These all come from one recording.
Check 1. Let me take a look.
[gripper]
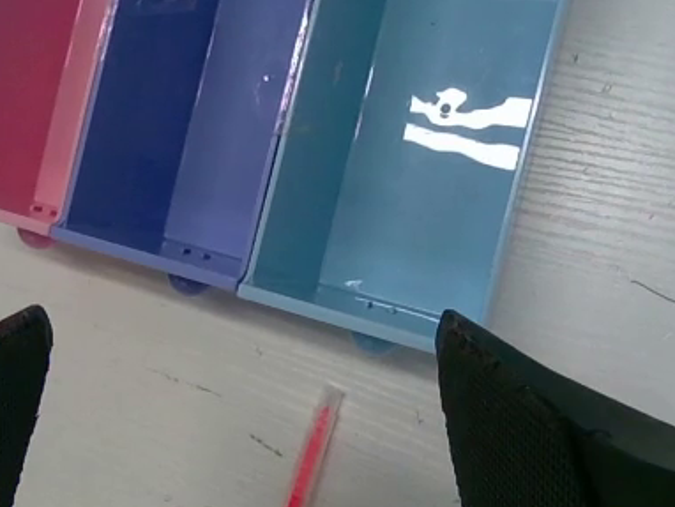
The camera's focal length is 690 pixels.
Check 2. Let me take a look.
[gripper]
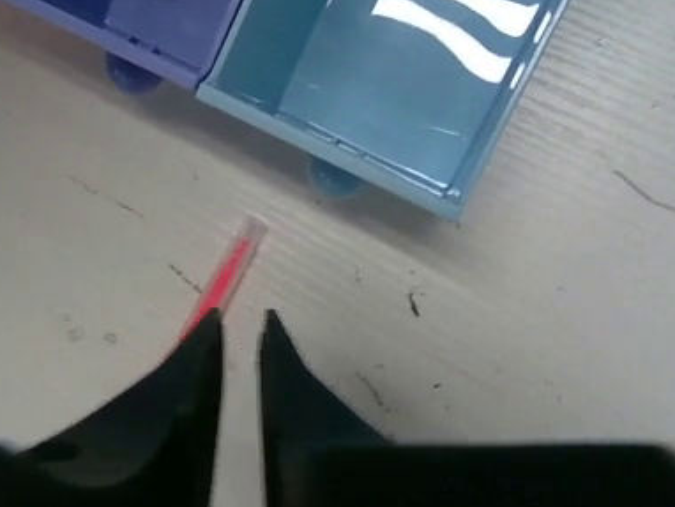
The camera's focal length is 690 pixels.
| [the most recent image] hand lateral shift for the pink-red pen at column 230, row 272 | left: 0.4 inches |
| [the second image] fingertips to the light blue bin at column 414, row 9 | 5.5 inches |
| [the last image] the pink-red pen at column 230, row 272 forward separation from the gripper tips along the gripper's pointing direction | 3.0 inches |
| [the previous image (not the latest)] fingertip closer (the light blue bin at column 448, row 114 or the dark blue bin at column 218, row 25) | the light blue bin |
